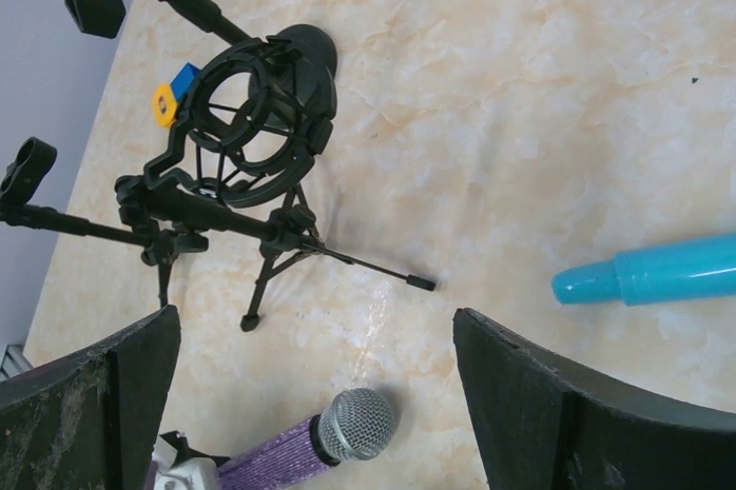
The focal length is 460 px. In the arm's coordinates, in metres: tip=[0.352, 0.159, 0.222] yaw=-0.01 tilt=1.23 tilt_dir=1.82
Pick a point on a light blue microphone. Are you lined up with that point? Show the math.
Light blue microphone: at (682, 269)
Where the gripper would land if lowered vertically: (496, 353)
Error right in the image: about 0.110 m
Error up in the image: about 0.036 m
Image right, in the arm's axes = (cos(yaw), sin(yaw)) = (cos(-0.01), sin(-0.01)) = (1.000, -0.010)
Image up, in the arm's axes = (-sin(yaw), cos(yaw)) = (0.010, 1.000)
Move = error right * image right + error up * image up = 0.110 * (1.000, -0.010) + 0.036 * (0.010, 1.000) = (0.110, 0.035) m
Target = tip + move = (0.352, 0.159) + (0.110, 0.035) = (0.462, 0.194) m
Length of the move = sqrt(0.110^2 + 0.035^2) = 0.115 m
Lined up (within 0.02 m)? 0.115 >= 0.02, so no
